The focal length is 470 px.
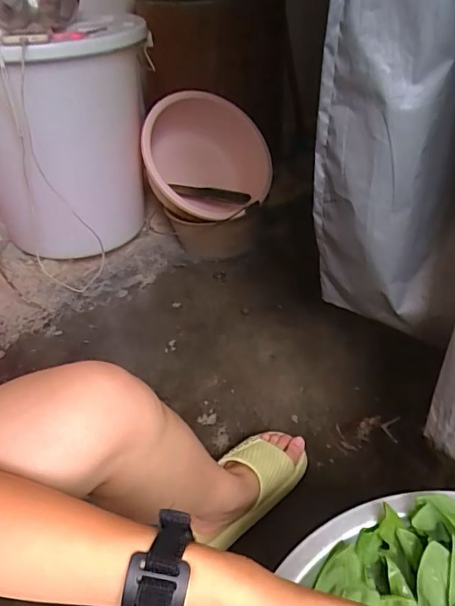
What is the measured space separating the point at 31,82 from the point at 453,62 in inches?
30.24

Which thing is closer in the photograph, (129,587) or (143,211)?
(129,587)

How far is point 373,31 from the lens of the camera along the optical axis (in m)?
0.410

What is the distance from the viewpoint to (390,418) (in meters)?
0.824

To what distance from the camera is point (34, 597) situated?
0.934ft

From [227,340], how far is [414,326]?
42.5 centimetres

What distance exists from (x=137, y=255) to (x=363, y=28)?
89.7 centimetres

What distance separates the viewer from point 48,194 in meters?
0.952

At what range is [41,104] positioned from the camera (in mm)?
919

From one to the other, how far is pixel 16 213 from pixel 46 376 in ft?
2.821

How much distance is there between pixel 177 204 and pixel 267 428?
557mm

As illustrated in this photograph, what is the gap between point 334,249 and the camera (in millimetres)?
631

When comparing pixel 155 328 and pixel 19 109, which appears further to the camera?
pixel 155 328

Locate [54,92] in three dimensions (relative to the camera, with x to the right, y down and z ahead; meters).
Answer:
(-0.336, -0.409, 0.907)

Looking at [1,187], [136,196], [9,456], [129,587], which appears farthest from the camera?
[136,196]

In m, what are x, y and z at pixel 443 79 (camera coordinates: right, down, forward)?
(0.202, -0.209, 0.435)

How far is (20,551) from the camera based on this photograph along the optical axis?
27.7cm

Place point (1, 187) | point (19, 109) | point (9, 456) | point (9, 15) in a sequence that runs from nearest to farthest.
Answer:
point (9, 456) < point (19, 109) < point (9, 15) < point (1, 187)

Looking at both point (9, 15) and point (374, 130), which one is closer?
point (374, 130)

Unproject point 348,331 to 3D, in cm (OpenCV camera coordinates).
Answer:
(24.9, 5.9, 96.4)

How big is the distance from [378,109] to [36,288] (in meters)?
0.946

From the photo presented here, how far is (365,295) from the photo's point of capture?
646mm

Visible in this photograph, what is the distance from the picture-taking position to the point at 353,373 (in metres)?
0.902
